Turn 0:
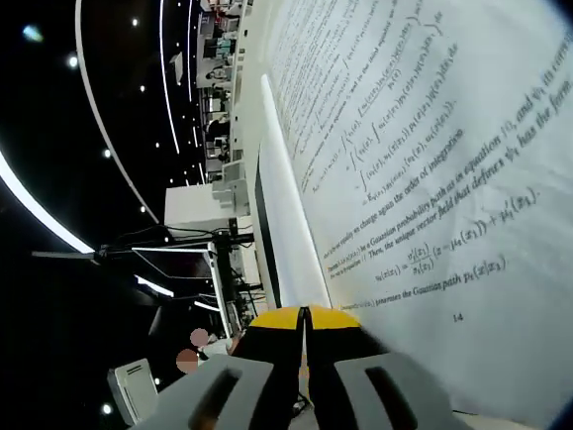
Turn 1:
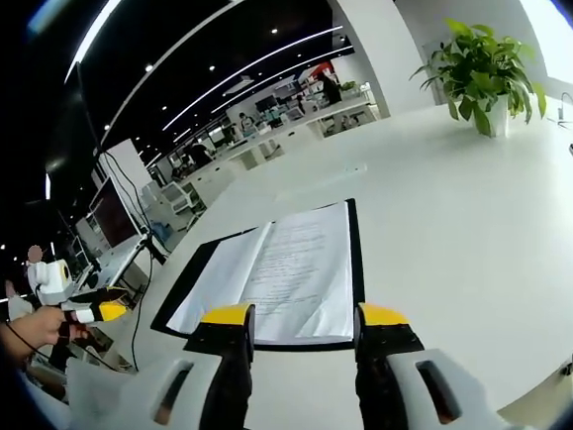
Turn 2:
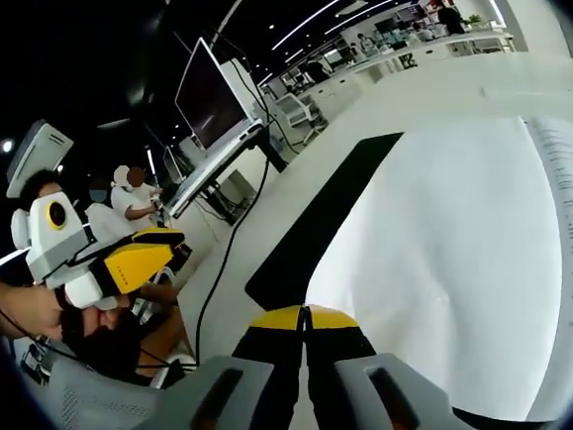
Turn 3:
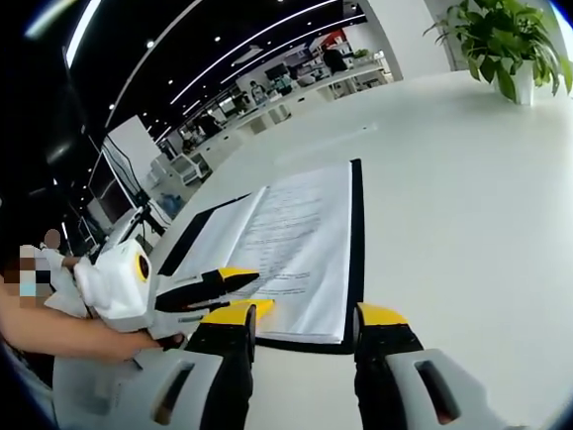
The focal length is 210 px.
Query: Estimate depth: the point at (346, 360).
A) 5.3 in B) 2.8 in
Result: A
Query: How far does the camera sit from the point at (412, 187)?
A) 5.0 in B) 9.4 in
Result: B
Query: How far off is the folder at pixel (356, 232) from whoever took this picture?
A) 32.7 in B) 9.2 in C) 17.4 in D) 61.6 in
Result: B
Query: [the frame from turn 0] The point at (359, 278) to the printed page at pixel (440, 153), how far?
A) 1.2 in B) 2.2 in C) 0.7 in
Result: B
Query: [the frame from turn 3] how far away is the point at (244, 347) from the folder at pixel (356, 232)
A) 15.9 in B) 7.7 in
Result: B
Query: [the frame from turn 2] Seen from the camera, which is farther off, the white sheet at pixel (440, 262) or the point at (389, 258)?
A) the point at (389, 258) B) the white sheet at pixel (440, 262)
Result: A
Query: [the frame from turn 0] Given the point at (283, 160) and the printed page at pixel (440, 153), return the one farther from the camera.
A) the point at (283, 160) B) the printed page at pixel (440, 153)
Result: A
